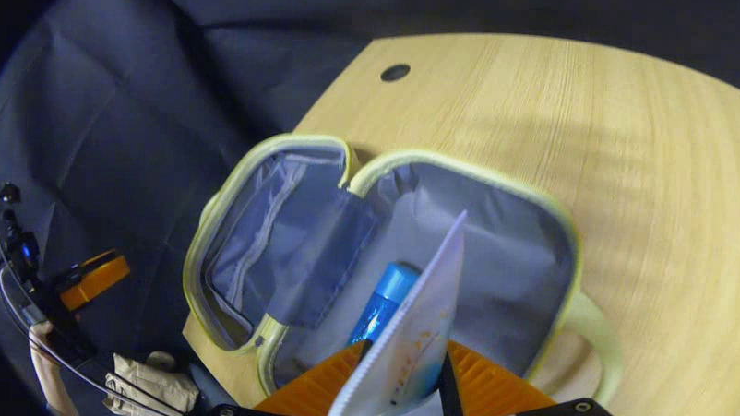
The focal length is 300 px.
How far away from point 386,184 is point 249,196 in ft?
0.72

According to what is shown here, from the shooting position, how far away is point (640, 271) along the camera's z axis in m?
0.18

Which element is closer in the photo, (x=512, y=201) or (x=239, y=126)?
(x=512, y=201)

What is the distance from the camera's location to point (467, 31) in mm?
423

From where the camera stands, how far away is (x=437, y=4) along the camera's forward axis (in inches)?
14.70

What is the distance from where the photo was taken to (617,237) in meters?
0.21

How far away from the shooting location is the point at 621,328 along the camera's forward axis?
17.4cm

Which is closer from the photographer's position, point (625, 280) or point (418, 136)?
point (625, 280)

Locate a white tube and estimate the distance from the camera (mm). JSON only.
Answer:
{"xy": [410, 320], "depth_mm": 100}

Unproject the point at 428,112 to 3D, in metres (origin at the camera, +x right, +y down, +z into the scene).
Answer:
(0.080, -0.155, 0.395)

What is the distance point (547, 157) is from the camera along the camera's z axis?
28.3 centimetres

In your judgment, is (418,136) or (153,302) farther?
(153,302)

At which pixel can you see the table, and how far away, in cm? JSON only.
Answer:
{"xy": [636, 155], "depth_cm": 22.6}

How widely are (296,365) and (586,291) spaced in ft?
0.95

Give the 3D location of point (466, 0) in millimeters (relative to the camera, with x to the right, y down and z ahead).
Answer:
(139, -372, 336)

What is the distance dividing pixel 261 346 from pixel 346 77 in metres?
0.54

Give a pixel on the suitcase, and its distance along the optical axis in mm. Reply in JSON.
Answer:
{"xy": [466, 172], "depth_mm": 241}

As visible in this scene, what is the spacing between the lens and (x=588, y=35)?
280 millimetres

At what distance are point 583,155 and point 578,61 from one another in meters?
0.20

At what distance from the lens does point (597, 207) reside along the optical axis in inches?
9.21
